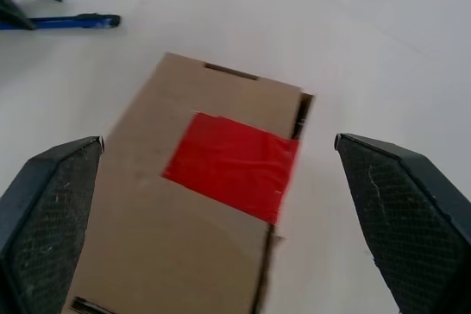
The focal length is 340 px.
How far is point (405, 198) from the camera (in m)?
0.07
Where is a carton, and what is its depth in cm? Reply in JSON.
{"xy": [168, 257], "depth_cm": 13.3}
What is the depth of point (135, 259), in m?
0.13
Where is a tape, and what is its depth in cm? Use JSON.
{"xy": [232, 164], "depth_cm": 16.1}
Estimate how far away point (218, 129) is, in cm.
17.5
